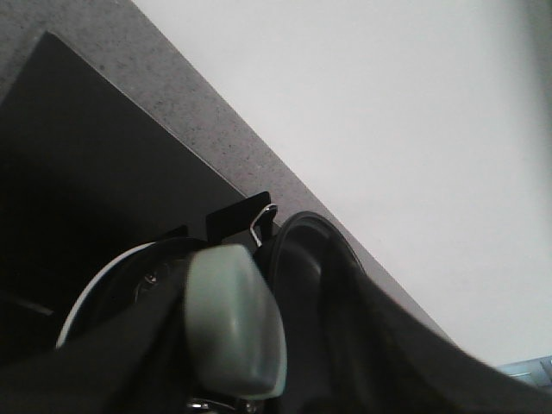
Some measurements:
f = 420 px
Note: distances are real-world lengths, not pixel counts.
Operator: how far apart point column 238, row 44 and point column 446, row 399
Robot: about 34 cm
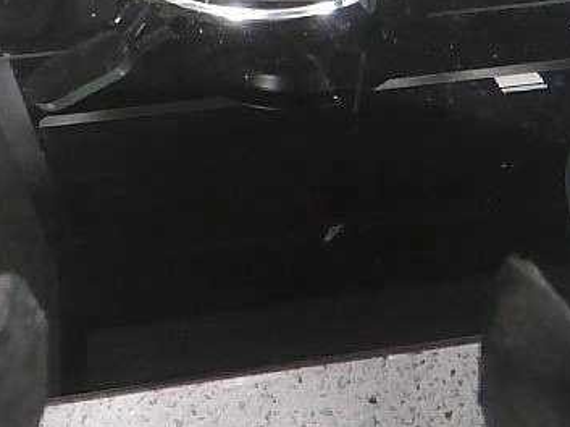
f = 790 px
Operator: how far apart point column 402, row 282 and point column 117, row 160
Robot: about 12 cm
